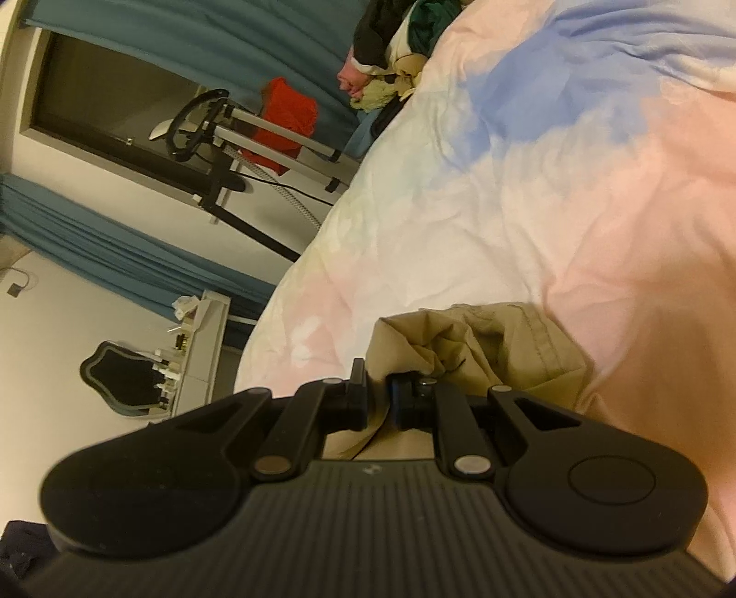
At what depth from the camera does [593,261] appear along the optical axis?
14.9cm

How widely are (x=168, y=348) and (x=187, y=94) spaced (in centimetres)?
130.9

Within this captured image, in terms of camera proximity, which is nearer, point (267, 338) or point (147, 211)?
point (267, 338)

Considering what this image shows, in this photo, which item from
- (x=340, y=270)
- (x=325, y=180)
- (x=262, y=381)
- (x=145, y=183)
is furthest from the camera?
(x=145, y=183)

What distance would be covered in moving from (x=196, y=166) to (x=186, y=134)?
86.4cm

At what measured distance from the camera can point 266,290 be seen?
1.865 m

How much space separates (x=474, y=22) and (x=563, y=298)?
0.352 m

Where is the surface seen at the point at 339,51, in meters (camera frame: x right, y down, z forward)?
(-0.139, -0.942, 1.129)

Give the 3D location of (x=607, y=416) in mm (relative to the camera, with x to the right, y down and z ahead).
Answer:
(99, 55, 113)

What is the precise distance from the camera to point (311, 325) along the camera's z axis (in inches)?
16.29

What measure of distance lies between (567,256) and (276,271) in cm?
183.1

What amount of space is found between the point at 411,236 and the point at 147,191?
172.2 centimetres

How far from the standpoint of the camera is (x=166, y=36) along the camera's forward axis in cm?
90.7

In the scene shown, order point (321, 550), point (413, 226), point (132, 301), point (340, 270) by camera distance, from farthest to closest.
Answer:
point (132, 301) → point (340, 270) → point (413, 226) → point (321, 550)

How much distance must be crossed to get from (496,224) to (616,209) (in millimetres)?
88

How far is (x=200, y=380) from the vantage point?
1311mm

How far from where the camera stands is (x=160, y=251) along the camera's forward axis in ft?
5.163

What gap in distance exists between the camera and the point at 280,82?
0.890 m

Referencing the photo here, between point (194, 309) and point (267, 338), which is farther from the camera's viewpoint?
point (194, 309)

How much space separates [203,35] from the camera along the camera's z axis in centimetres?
95.1

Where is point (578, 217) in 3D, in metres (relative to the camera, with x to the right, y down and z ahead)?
(0.114, -0.039, 0.163)

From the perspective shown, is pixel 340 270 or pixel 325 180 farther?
pixel 325 180

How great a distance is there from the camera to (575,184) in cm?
16.9
